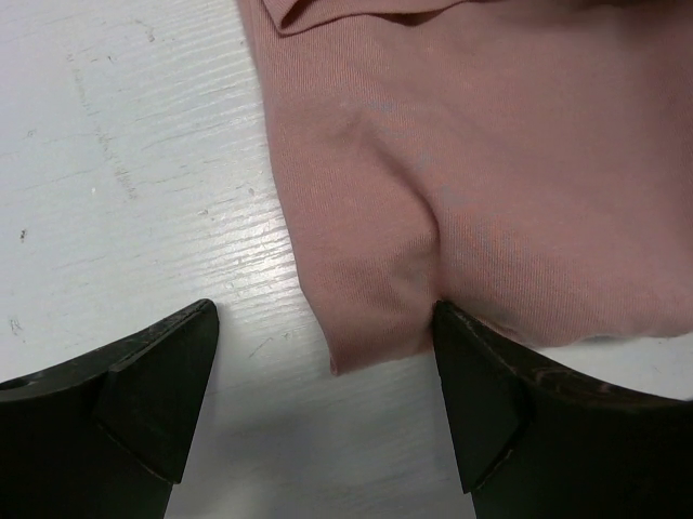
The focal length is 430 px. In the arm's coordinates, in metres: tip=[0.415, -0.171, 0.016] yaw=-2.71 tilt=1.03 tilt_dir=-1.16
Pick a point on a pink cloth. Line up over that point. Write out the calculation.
Pink cloth: pixel (487, 157)
Going straight down, the gripper lands at: (323, 311)
Error right in the picture ≈ 0.058 m
Error up in the picture ≈ 0.055 m
Picture right, in the arm's axes = (cos(yaw), sin(yaw)) = (cos(-2.71), sin(-2.71)) = (-0.908, -0.418)
Picture up, in the arm's axes = (-sin(yaw), cos(yaw)) = (0.418, -0.908)
Move = error right × picture right + error up × picture up = 0.058 × (-0.908, -0.418) + 0.055 × (0.418, -0.908) = (-0.030, -0.074) m
New position = tip + move = (0.415, -0.171) + (-0.030, -0.074) = (0.385, -0.245) m
Length of the move = √((-0.030)² + (-0.074)²) = 0.080 m
Lined up before the move (within 0.02 m)? 0.080 ≥ 0.02, so no
